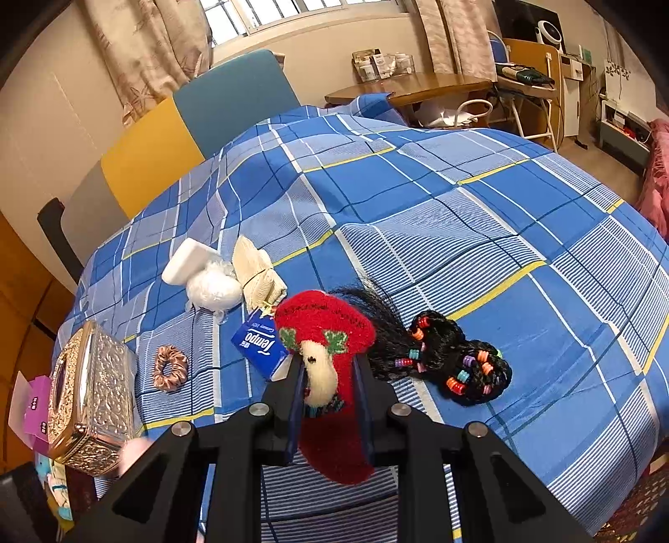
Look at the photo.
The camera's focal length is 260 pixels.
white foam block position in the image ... (186, 261)
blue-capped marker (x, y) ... can't see any blue-capped marker
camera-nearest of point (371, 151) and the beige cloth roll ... the beige cloth roll
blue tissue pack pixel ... (261, 347)
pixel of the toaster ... toaster not found
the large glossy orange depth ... not found
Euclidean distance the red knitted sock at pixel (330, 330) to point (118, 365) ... 303 mm
